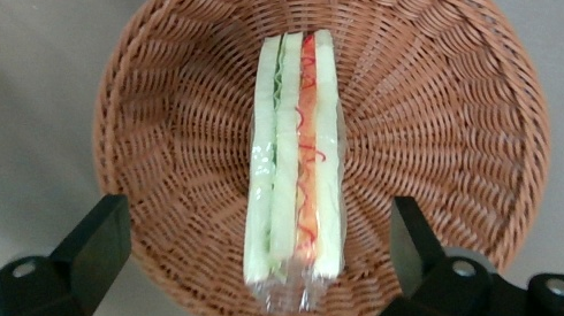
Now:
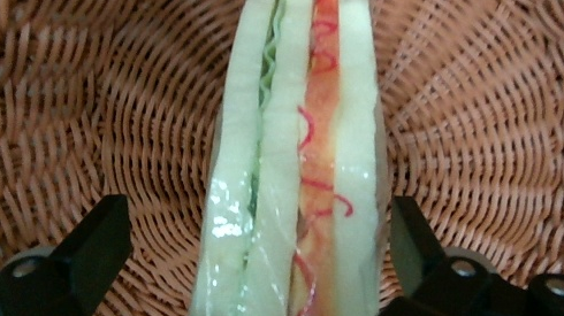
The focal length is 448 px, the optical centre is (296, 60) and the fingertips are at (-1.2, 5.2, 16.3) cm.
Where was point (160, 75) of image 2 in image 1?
[210, 93]
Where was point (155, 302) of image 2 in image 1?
[213, 240]
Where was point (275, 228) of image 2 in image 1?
[287, 169]
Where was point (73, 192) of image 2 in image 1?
[159, 170]
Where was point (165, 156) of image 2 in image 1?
[215, 144]
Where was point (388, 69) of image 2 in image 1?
[349, 81]
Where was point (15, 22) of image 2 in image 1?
[131, 69]
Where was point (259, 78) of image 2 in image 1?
[273, 93]
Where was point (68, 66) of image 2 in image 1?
[155, 91]
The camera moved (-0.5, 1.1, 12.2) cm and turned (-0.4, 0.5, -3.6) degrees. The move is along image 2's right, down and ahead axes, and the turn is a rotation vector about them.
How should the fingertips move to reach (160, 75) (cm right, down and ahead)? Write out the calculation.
Same point in image 1: (210, 93)
Lens distortion: small
Corrected for the turn = (210, 93) rotated by (0.4, -0.5, 3.6) degrees = (204, 84)
Parallax in x = 204 - 160 = 44 px
Pixels from centre = 204 - 296 = -92 px
Depth = (focal length * move right - pixels from centre * move ahead) / parallax = (448 * (-0.5) - (-92) * 12.2) / 44 = (-224 - (-1122.4)) / 44 = 898.4 / 44 = 20.4 cm
Right of the camera = (x - centre x) * depth / focal length = (160 - 296) * 20.4 / 448 = -6.2 cm
Down from the camera = (y - centre y) * depth / focal length = (75 - 60) * 20.4 / 448 = 0.7 cm
Offset = (right, down, depth) - fingertips = (-6.2, 0.7, 20.4) - (-1.2, 5.2, 16.3) = (-5.0, -4.5, 4.1) cm
If I closed now, would that point be between the fingertips? no
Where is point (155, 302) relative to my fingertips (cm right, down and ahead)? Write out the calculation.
Same point in image 1: (213, 240)
Lens distortion: small
Corrected for the turn = (213, 240) rotated by (0.4, -0.5, 3.6) degrees = (198, 231)
Parallax in y = 231 - 302 = -71 px
Pixels from centre = 231 - 60 = 171 px
Depth = (focal length * move down - pixels from centre * move ahead) / parallax = (448 * 1.1 - 171 * 12.2) / (-71) = (492.8 - 2086.2) / (-71) = -1593.4 / (-71) = 22.4 cm
Right of the camera = (x - centre x) * depth / focal length = (155 - 296) * 22.4 / 448 = -7.0 cm
Down from the camera = (y - centre y) * depth / focal length = (302 - 60) * 22.4 / 448 = 12.1 cm
Offset = (right, down, depth) - fingertips = (-7.0, 12.1, 22.4) - (-1.2, 5.2, 16.3) = (-5.8, 6.9, 6.1) cm
If I closed now, would that point be between the fingertips? no
